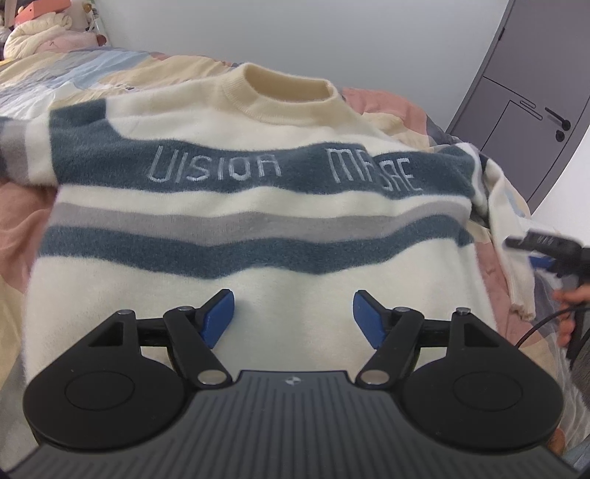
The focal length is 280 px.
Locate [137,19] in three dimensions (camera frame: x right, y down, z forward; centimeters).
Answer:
(-98.3, -131.6, 111.2)

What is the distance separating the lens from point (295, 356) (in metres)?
0.158

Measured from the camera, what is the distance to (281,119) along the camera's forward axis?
409mm

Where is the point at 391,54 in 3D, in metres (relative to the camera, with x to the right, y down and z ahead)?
(0.577, -1.088, 1.379)

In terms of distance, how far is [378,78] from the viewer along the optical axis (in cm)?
150.0

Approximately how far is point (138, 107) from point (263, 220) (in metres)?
0.274

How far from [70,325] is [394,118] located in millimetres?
692

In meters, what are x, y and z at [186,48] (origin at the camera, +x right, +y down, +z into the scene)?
(-0.670, -1.114, 1.314)

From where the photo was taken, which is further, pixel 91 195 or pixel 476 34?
pixel 476 34

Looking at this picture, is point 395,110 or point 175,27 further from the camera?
point 175,27

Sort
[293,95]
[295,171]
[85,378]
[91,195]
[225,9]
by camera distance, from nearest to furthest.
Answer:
[85,378] → [91,195] → [295,171] → [293,95] → [225,9]

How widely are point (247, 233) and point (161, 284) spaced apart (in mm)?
79

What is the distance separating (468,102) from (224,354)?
2098 millimetres

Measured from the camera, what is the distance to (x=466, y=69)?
1.383 metres

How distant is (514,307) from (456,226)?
138mm

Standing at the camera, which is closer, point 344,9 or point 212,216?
point 212,216

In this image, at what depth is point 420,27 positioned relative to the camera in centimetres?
122.4

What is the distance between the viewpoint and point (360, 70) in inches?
57.61

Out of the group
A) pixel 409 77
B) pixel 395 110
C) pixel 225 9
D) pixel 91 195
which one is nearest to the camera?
pixel 91 195

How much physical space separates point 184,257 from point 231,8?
1.649 m

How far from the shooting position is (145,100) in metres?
0.331

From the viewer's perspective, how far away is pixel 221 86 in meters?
0.382

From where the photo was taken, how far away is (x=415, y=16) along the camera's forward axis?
1180mm
